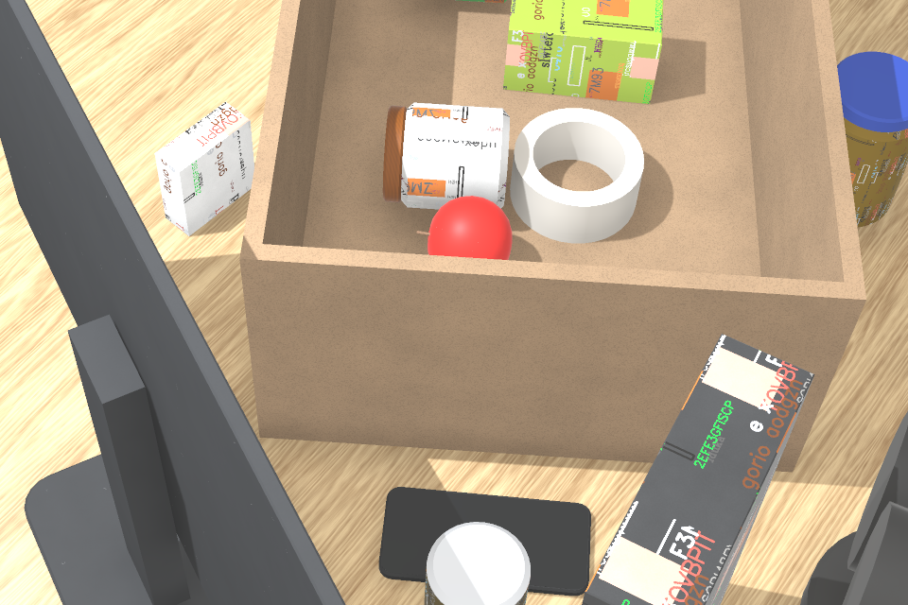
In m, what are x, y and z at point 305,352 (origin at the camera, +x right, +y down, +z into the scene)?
(-0.102, 0.034, 1.091)

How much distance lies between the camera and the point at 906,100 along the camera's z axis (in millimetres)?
1234

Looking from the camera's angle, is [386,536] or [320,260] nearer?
[320,260]

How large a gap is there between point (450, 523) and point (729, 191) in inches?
15.77

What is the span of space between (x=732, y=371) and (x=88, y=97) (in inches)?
28.33

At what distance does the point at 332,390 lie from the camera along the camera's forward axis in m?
1.129

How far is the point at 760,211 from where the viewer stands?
4.298 ft

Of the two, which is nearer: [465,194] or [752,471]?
[752,471]

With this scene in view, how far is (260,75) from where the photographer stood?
4.607 ft

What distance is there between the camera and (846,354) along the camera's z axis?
125.3cm

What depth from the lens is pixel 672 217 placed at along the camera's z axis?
1.324 m

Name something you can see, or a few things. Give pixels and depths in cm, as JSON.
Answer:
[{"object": "phone", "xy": [528, 519], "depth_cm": 114.6}]

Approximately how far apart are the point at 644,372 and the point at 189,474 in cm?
36.4

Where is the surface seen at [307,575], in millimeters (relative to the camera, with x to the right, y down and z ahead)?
(-58, 108, 629)

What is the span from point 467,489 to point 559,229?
245 mm

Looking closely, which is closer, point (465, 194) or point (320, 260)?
point (320, 260)

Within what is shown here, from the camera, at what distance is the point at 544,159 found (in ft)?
4.407

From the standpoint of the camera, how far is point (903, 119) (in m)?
1.223
